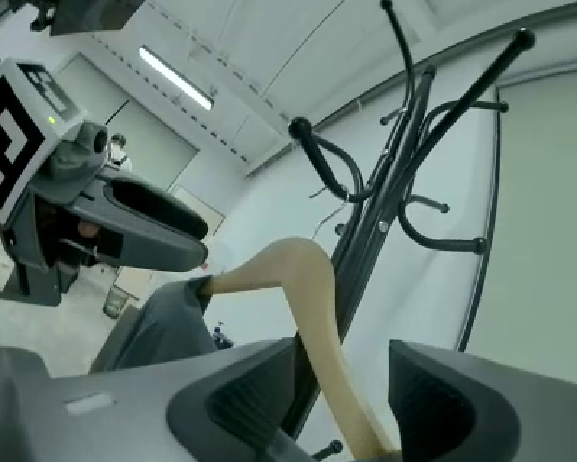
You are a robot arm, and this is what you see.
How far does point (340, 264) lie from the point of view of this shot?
Around 21.5 cm

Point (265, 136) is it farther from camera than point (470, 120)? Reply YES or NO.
YES

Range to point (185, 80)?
Around 230.0 cm

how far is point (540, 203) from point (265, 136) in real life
Around 301.1 cm

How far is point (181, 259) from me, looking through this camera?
Around 16.2 cm

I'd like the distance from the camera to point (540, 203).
Around 35.1 cm

